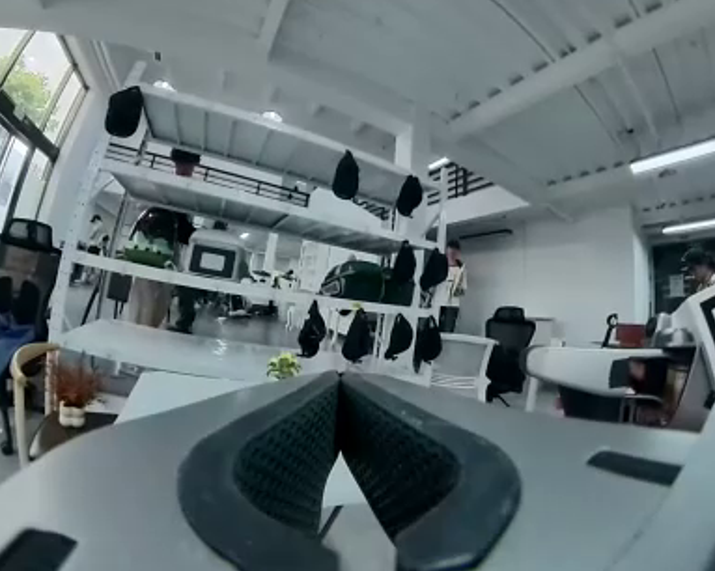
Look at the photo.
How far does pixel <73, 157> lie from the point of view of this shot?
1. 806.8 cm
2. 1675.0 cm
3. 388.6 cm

3

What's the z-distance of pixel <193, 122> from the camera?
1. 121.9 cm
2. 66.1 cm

1

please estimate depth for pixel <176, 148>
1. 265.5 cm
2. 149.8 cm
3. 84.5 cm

2

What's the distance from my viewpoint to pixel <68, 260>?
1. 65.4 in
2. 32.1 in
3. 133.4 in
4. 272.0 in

2

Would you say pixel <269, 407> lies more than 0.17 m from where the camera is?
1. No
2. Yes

1

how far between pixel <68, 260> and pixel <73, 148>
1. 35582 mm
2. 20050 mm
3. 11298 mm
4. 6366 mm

4

